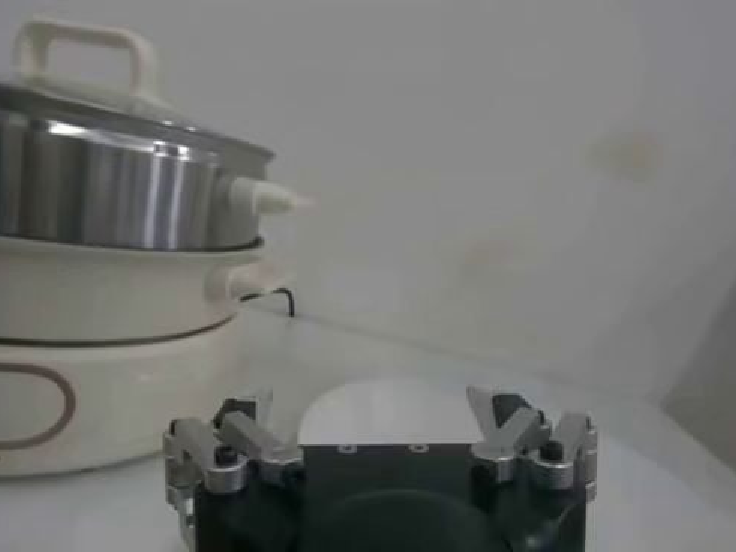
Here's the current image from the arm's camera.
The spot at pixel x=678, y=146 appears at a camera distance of 0.667 m.
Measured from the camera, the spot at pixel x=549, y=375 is 0.723 m away.
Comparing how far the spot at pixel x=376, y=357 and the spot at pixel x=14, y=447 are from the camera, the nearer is the spot at pixel x=14, y=447.
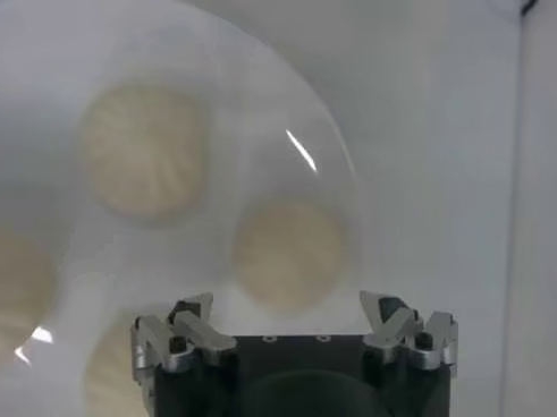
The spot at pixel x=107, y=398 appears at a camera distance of 0.235 m.
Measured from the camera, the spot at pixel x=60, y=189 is 0.228 m away.
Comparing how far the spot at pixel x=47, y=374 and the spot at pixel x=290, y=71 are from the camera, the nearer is the spot at pixel x=47, y=374.
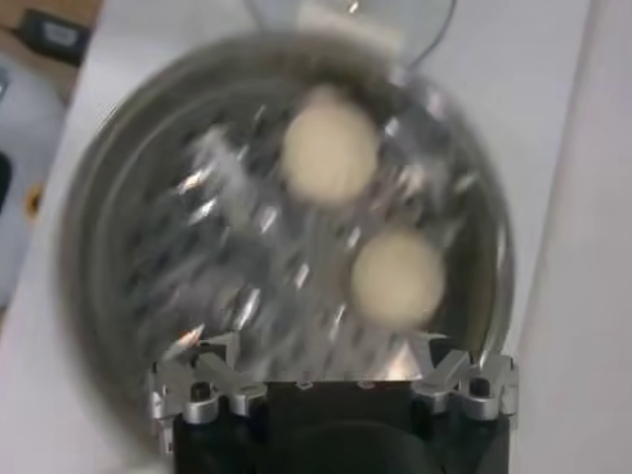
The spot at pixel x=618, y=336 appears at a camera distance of 0.553 m.
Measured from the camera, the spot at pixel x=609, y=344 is 0.549 m away.
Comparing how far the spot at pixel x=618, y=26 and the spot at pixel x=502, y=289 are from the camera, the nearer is the spot at pixel x=502, y=289.
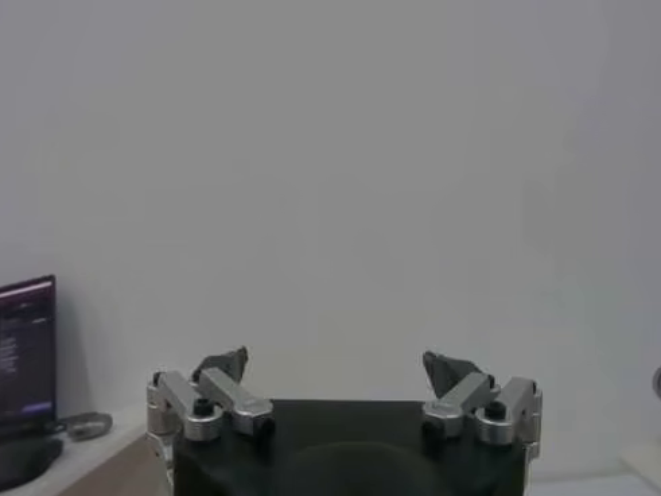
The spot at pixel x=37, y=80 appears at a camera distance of 0.789 m.
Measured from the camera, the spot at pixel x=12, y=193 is 0.801 m away.
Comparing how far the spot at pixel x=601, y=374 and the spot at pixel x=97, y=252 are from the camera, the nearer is the spot at pixel x=601, y=374.
